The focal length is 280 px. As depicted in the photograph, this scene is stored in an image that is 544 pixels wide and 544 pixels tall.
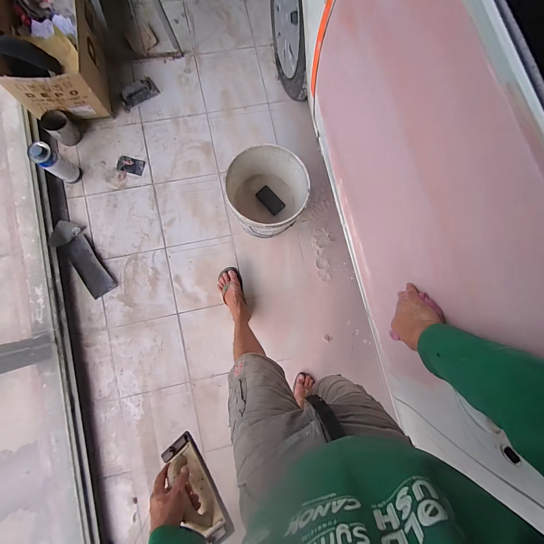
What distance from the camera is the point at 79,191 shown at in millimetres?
1276

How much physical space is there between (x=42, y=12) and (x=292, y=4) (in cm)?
108.5

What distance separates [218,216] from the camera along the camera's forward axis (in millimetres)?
1331

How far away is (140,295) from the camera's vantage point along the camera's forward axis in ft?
4.230

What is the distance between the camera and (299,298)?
1320 millimetres

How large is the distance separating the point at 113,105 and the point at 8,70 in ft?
1.224

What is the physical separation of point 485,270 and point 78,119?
5.183 ft

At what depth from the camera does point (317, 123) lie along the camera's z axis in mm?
1060

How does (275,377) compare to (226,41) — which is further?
(226,41)

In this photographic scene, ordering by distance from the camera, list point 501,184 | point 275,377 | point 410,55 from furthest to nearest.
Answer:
point 275,377
point 410,55
point 501,184

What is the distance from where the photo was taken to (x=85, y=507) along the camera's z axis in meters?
1.179

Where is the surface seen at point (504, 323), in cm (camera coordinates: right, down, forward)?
(36.4, 8.1, 43.9)

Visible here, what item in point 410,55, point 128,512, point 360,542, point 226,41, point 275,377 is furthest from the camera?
point 226,41

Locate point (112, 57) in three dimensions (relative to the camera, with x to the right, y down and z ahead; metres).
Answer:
(-0.729, -0.980, 1.283)

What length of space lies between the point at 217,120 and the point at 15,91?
0.777 meters

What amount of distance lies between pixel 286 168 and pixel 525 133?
78.4cm

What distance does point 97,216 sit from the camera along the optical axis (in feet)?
4.225

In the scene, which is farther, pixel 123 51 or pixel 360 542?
pixel 123 51

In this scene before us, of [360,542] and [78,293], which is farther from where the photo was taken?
[78,293]

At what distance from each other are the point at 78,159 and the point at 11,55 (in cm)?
39.3

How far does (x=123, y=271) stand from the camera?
1.280 metres

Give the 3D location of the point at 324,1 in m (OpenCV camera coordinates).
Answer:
(0.139, -0.714, 0.739)

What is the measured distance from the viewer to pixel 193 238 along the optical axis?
1.312 metres
